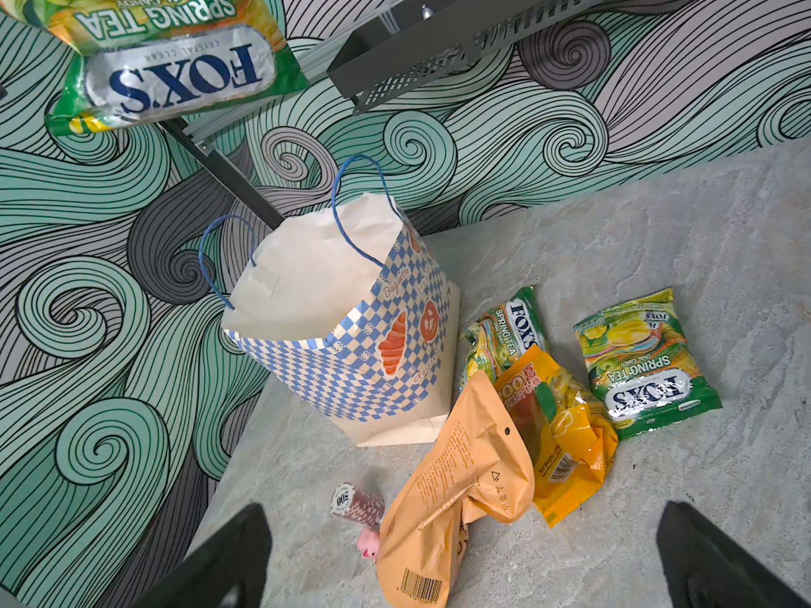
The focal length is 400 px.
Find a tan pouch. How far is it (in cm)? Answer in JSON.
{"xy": [472, 478], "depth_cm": 41.0}
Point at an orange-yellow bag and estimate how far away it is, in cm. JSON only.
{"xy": [558, 413], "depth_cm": 45.9}
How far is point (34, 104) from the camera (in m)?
0.642
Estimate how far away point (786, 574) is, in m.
0.348
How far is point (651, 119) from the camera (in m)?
0.639
